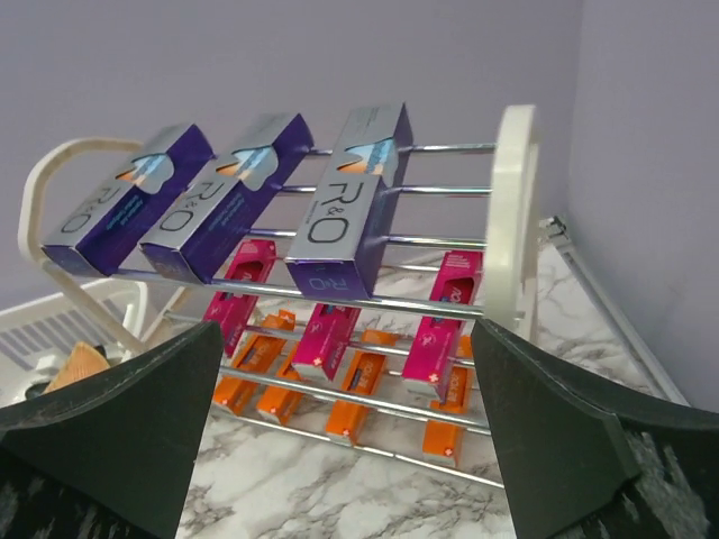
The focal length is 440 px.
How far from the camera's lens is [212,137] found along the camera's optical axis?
0.602 metres

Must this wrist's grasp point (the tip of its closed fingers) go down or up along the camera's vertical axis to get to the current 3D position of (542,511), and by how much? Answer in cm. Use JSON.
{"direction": "down", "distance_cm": 3.1}

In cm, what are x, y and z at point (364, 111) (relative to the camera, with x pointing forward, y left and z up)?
(37.7, -0.2, 13.7)

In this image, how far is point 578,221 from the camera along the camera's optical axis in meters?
0.753

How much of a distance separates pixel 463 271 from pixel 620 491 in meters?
0.396

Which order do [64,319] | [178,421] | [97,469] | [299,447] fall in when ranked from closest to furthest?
[97,469], [178,421], [299,447], [64,319]

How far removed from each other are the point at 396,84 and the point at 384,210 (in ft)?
1.134

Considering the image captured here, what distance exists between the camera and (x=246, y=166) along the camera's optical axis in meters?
0.374

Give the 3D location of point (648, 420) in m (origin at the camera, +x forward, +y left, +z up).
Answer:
(0.063, -0.041, -0.021)

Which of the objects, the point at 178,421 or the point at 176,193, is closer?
the point at 178,421

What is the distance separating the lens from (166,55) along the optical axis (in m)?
0.522

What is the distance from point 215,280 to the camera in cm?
34.2

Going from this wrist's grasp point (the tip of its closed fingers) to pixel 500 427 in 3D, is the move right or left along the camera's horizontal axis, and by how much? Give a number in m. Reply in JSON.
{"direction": "right", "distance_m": 0.044}

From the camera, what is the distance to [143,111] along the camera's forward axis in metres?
0.563

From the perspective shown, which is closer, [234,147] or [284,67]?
[234,147]

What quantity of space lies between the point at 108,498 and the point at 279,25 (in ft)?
1.803

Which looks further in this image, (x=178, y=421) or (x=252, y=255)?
(x=252, y=255)

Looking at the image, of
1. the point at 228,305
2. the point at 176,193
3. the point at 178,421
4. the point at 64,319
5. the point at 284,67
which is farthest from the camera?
the point at 64,319

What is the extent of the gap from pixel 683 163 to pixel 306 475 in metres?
0.579

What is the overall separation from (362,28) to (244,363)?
1.592 feet

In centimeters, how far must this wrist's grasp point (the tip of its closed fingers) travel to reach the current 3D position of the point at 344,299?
13.8

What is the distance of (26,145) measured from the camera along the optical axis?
571mm

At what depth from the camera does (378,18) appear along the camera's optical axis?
526 mm

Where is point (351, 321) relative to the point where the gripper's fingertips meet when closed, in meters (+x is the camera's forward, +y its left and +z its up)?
(0.325, 0.006, -0.034)

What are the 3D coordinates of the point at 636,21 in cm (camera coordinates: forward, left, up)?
(46.4, -29.2, 26.6)

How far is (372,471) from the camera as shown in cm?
56.6

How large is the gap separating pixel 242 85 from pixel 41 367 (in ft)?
2.089
